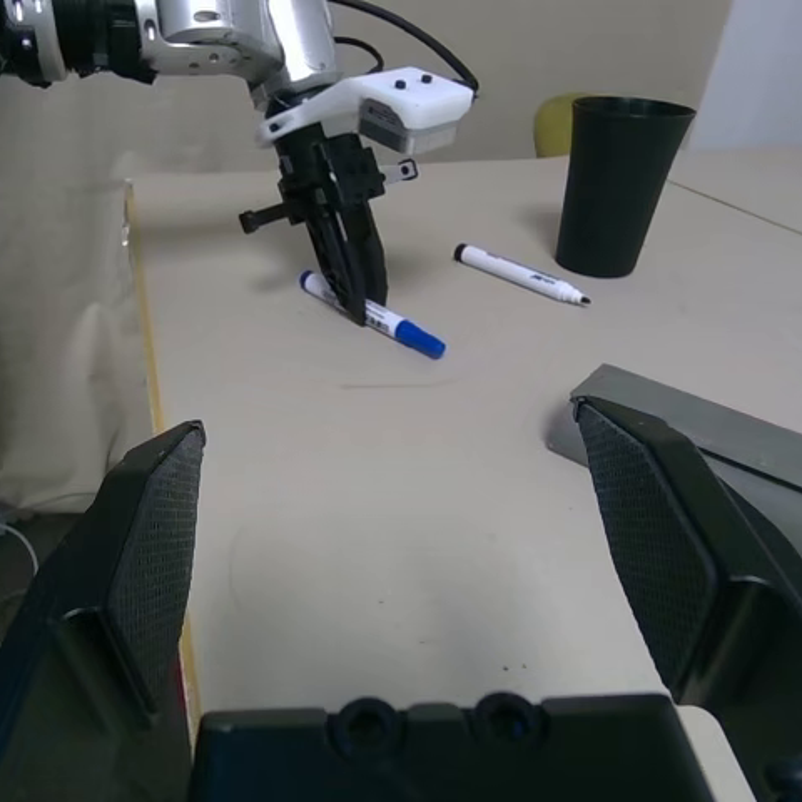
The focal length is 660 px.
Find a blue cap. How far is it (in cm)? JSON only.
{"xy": [408, 333], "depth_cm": 38.6}
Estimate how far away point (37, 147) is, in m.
0.98
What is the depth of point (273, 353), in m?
0.38
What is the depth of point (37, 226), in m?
1.04
